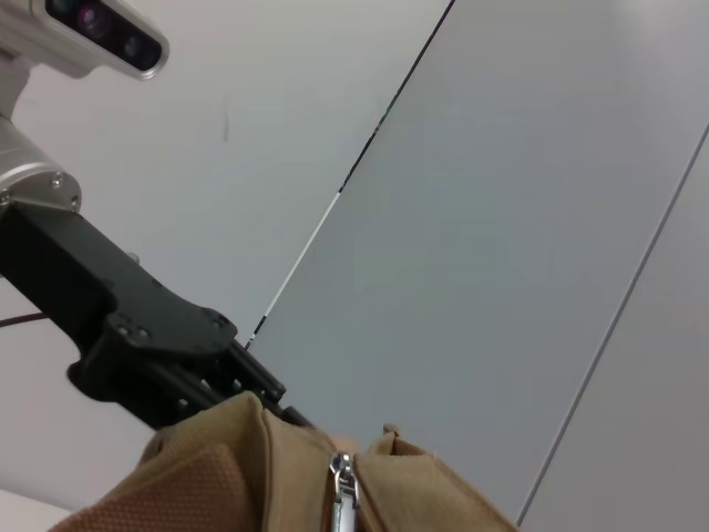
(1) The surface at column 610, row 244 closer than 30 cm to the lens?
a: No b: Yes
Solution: a
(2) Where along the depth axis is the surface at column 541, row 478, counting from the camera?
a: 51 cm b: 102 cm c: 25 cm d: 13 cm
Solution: a
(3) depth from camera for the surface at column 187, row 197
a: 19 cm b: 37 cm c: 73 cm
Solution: c
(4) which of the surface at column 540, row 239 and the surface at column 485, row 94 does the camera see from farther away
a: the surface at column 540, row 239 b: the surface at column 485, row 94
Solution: b
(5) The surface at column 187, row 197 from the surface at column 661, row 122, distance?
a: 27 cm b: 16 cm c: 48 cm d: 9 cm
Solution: c
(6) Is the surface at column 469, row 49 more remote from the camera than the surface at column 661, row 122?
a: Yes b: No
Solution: a
